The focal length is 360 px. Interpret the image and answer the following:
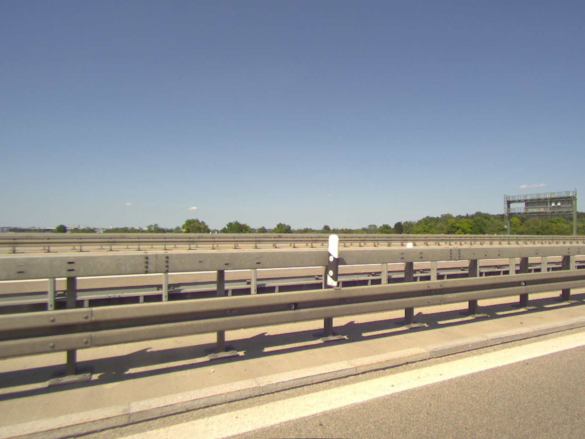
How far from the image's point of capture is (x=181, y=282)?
19.1 feet

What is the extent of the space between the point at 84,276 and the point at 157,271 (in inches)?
22.7

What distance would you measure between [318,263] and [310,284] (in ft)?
8.07

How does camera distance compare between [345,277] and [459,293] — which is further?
[345,277]

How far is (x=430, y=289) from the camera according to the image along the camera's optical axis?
472cm

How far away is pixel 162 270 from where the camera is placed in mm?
3418

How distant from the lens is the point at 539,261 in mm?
9194

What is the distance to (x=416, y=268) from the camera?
7.87 metres

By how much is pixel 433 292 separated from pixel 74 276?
406cm

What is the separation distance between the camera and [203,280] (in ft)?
19.6

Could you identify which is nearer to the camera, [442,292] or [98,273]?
[98,273]

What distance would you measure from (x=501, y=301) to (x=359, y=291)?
11.5 feet

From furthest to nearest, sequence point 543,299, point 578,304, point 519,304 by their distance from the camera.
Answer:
point 543,299 > point 578,304 > point 519,304

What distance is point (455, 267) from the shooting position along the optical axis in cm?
840

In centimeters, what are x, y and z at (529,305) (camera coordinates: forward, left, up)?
(598, -410, -142)

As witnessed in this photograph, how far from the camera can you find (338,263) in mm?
4237

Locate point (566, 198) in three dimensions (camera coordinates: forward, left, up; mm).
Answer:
(74228, -58958, 4393)

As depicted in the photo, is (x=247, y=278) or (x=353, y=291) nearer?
(x=247, y=278)

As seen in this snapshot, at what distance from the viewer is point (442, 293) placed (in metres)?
4.74

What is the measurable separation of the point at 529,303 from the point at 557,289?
120 cm

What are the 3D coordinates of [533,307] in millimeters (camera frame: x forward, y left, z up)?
(5925, -4130, -1442)

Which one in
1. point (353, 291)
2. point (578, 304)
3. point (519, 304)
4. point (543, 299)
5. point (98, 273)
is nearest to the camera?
point (98, 273)

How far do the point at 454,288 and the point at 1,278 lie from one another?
4972mm
